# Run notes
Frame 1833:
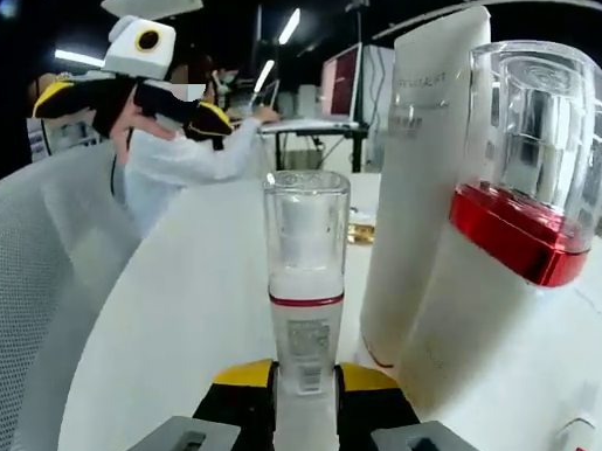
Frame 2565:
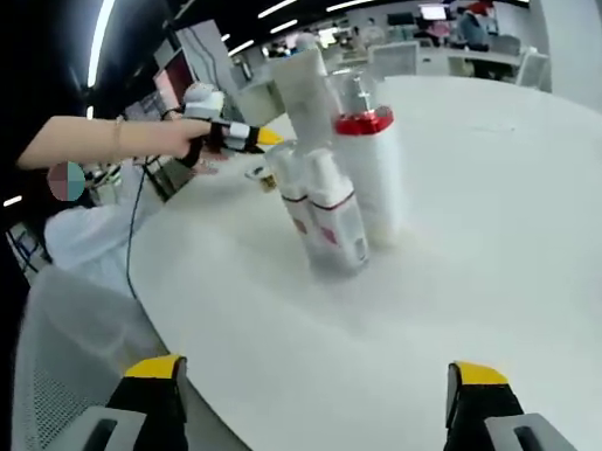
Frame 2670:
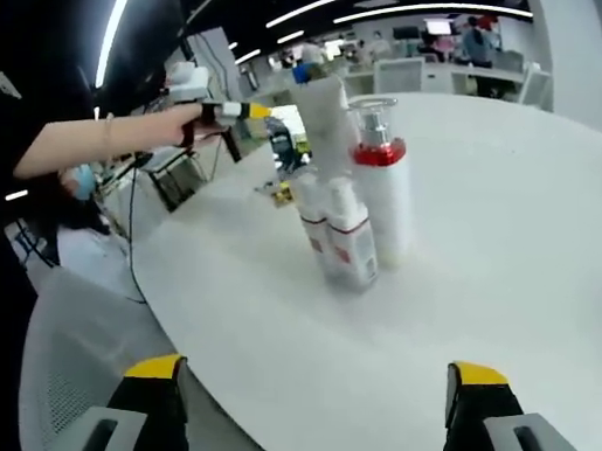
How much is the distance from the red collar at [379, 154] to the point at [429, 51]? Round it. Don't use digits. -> Four hundred thirty-five centimetres.
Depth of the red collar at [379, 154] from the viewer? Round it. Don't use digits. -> Eighteen centimetres.
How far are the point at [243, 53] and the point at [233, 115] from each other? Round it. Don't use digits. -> Five hundred fifteen centimetres.
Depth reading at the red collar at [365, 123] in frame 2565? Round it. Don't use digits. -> Sixteen centimetres.
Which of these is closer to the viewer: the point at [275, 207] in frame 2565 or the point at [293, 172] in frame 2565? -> The point at [293, 172] in frame 2565.
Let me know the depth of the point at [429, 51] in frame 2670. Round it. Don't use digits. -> Two hundred eighty-five centimetres.
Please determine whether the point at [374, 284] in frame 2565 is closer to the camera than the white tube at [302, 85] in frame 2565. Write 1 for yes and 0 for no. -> 0
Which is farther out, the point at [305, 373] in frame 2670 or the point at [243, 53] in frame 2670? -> The point at [243, 53] in frame 2670.
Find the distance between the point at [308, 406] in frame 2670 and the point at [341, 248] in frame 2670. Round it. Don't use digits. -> Fourteen centimetres.
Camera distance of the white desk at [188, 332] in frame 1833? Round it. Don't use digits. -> Sixteen centimetres.
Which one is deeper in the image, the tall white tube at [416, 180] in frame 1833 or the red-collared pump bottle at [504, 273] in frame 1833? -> The tall white tube.
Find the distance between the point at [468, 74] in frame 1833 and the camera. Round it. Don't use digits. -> Five centimetres.
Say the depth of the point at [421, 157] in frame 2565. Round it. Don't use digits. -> Thirty-four centimetres.
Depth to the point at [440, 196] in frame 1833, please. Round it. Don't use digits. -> Seven centimetres.
